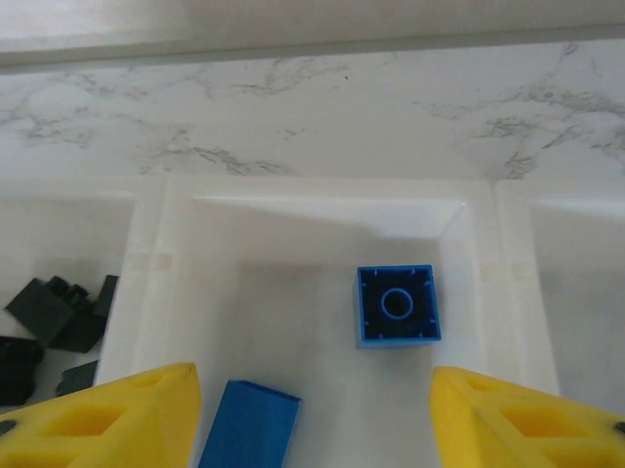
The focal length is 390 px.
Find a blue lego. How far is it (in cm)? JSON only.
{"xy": [394, 296], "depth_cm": 16.4}
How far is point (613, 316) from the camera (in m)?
0.193
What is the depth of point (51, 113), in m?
0.262
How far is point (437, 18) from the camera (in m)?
0.270
